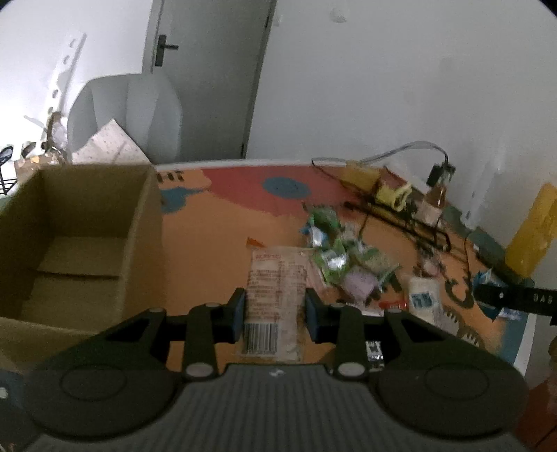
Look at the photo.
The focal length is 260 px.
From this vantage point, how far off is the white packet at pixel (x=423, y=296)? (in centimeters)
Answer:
27.6 centimeters
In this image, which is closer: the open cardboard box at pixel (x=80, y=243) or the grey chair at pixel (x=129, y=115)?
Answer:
the open cardboard box
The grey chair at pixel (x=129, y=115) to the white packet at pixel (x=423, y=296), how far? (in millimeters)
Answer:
1082 millimeters
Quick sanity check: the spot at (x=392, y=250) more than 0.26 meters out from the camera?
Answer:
yes
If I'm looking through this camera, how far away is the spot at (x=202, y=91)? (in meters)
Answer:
1.630 meters
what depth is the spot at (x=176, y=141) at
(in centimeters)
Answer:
87.8 centimeters
